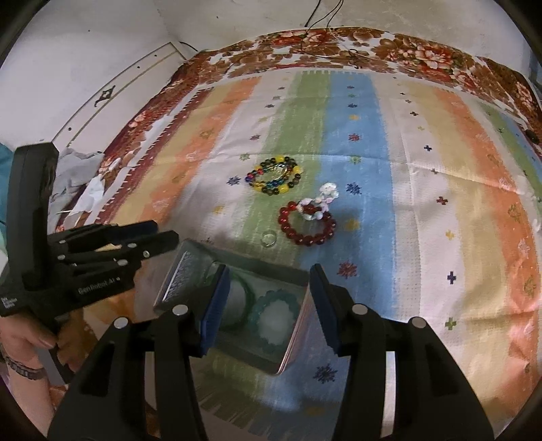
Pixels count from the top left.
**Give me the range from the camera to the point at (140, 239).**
Its depth is about 14.2 centimetres.

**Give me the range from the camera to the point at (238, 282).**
Its depth is about 23.9 centimetres.

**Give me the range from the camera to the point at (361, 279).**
Its depth is about 20.7 centimetres.

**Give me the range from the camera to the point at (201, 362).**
Its depth is about 19.9 centimetres.

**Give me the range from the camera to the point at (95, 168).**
Its depth is about 53.0 centimetres.

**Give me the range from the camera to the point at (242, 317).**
Its depth is about 21.7 centimetres.

